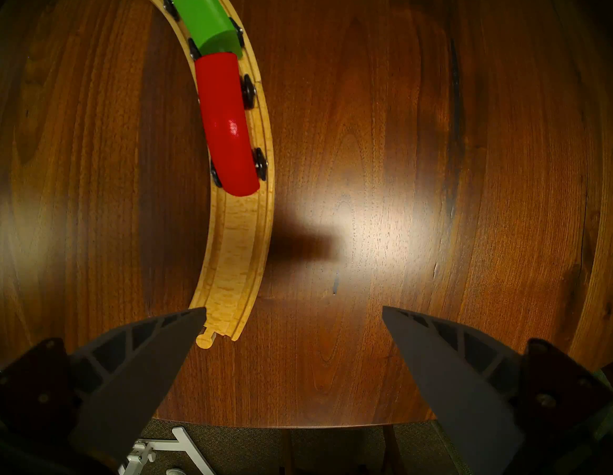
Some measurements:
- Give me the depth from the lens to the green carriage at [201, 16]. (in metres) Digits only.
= 0.108
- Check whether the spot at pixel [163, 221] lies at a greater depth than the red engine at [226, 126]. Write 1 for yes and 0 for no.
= 1
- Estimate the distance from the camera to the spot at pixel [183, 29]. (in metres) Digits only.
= 0.138
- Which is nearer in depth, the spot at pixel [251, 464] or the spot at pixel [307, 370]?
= spot at pixel [307, 370]
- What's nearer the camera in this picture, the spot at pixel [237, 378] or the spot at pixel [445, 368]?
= spot at pixel [445, 368]
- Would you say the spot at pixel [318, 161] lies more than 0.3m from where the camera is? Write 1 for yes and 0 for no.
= 0
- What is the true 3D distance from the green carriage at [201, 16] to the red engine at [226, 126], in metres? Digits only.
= 0.059
